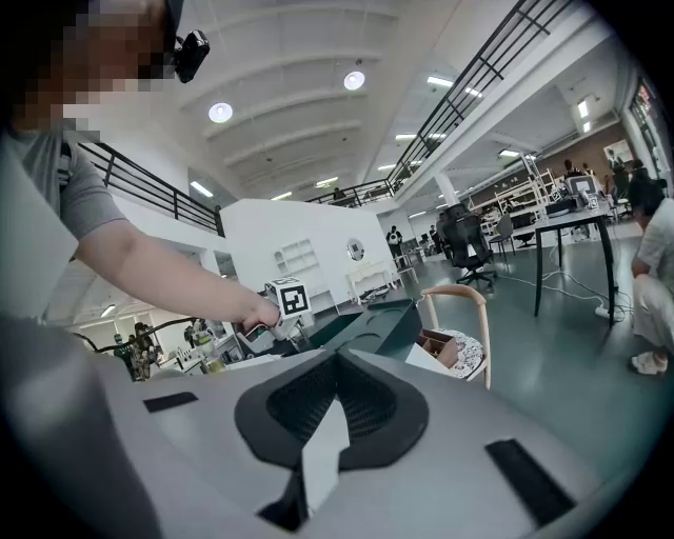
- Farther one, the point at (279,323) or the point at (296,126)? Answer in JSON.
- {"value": "point at (296,126)"}
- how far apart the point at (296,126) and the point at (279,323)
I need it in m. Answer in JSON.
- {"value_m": 6.58}
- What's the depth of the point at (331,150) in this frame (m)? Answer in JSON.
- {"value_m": 5.80}
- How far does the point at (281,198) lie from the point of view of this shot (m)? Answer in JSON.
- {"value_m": 7.48}
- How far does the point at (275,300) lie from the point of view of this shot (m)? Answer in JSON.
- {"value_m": 0.31}
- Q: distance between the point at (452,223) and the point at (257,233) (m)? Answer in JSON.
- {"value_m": 3.86}
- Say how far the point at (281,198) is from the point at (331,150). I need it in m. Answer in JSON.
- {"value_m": 3.41}
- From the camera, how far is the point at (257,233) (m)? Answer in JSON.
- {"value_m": 3.55}
